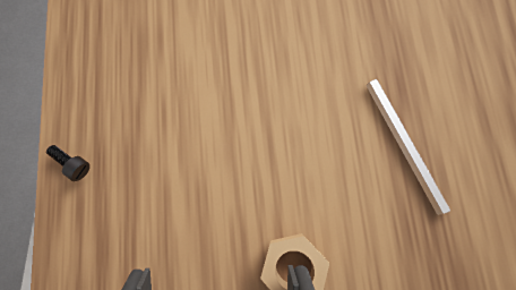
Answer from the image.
Question: Is the bolt on the gripper's line, within 2 inches? Write 1 for yes and 0 for no.
Answer: 0

Question: In the image from the wrist camera, what shift lines the gripper up on the driver bit in inches?
Answer: 4.2 right, 2.3 up

Question: gripper has to go right for the nut? Write 1 for yes and 0 for no.
Answer: 1

Question: you're the gripper. is the spot at pixel (437, 215) less than 2 inches from your fingertips? Write 1 for yes and 0 for no.
Answer: 0

